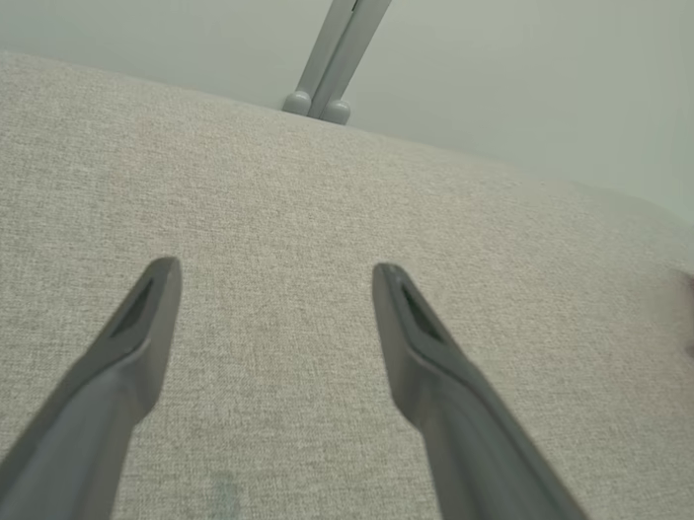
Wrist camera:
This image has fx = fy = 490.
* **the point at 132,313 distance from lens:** 8.4 cm.
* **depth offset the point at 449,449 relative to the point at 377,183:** -26.3 cm.
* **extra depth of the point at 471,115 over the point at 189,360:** 60.0 cm.
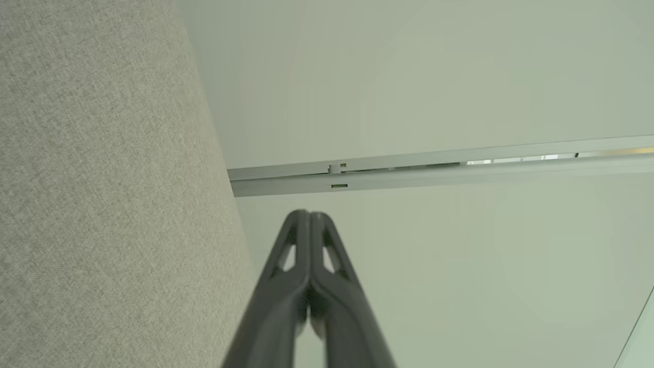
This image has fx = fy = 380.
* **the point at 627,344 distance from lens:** 96.1 cm.
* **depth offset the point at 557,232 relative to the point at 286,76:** 12.6 cm.
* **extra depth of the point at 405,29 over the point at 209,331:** 33.8 cm.
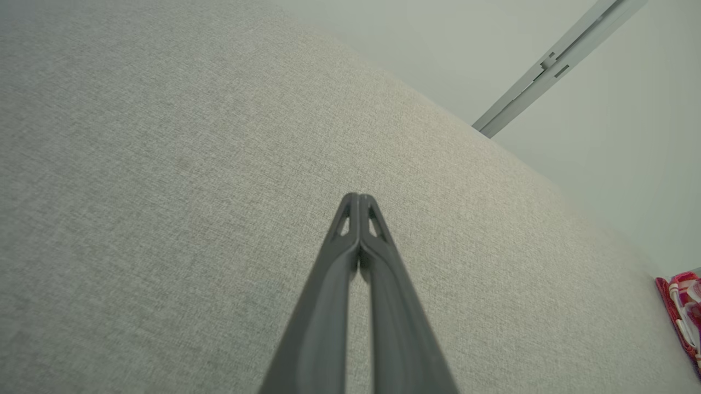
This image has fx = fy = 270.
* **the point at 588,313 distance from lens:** 25.5 cm.
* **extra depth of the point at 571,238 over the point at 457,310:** 13.9 cm.
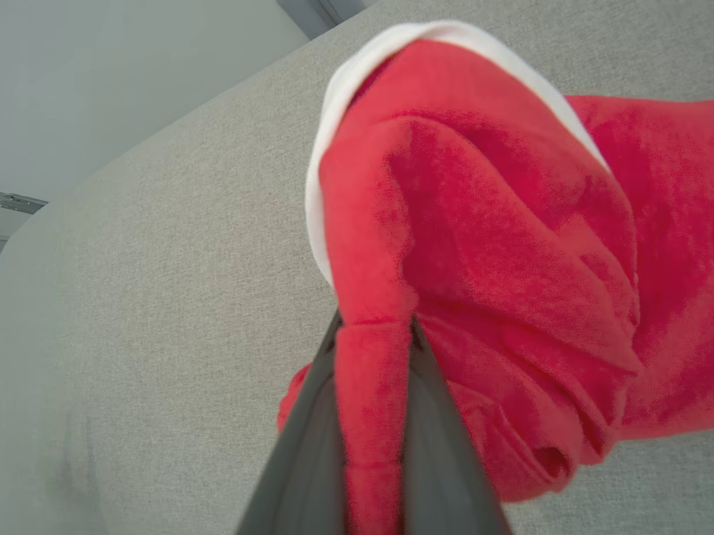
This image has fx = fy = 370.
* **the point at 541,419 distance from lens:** 9.4 cm.
